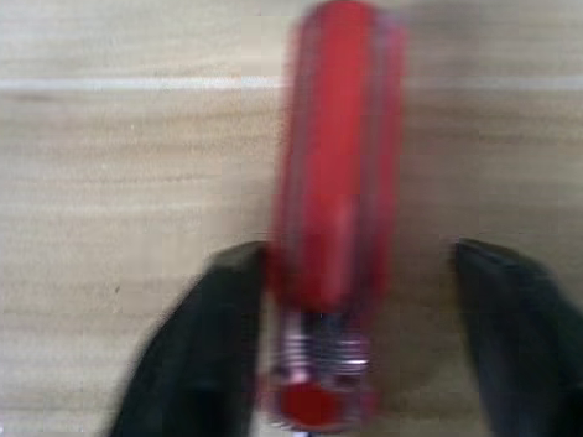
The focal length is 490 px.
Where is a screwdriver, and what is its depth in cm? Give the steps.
Pixel: (333, 178)
Endpoints: (308, 430), (357, 0)
Apparent size = √((357 - 308)² + (430 - 0)²) = 433 px
True size ≈ 8.7 cm
Distance from the camera = focal length · true size / apparent size = 490 · 8.7 / 433 = 9.8 cm
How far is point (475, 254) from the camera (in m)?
0.10
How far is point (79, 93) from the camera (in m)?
0.13
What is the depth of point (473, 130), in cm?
11.9
